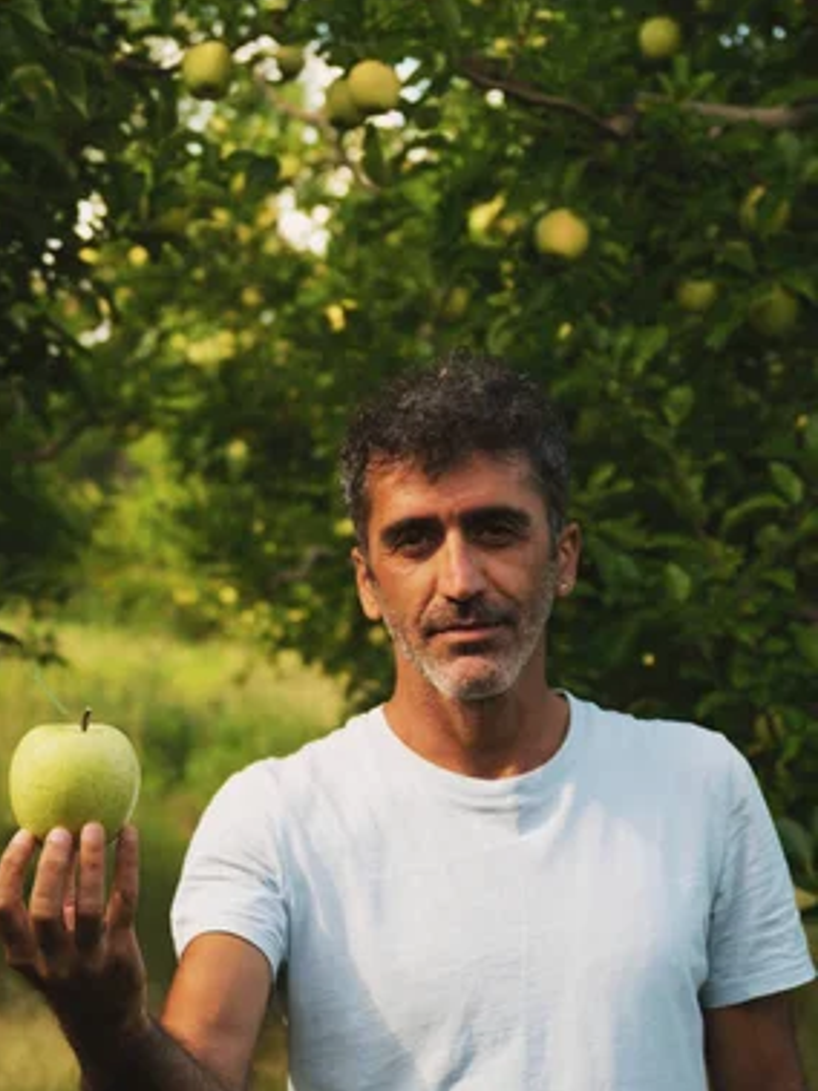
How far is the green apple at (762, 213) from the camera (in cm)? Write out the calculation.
Endpoints: (741, 200), (786, 223)
Physical size: about 8.9 cm
Apparent size = sqrt((786 - 741)^2 + (223 - 200)^2) = 51 px
Focal length: about 2230 px
Depth = focal length * physical size / apparent size = 2230 * 8.9 / 51 = 389.2 cm
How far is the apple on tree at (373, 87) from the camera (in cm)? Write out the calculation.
Endpoints: (371, 59), (371, 116)
Physical size: about 10.7 cm
Apparent size = 116 - 59 = 57 px
Depth = focal length * physical size / apparent size = 2230 * 10.7 / 57 = 418.6 cm
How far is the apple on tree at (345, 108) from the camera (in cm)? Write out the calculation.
Endpoints: (331, 83), (353, 129)
Physical size: about 9.6 cm
Apparent size = sqrt((353 - 331)^2 + (129 - 83)^2) = 51 px
Depth = focal length * physical size / apparent size = 2230 * 9.6 / 51 = 419.8 cm
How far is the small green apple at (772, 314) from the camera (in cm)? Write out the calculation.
Endpoints: (775, 285), (775, 337)
Physical size: about 9.4 cm
Apparent size = 337 - 285 = 52 px
Depth = focal length * physical size / apparent size = 2230 * 9.4 / 52 = 403.1 cm
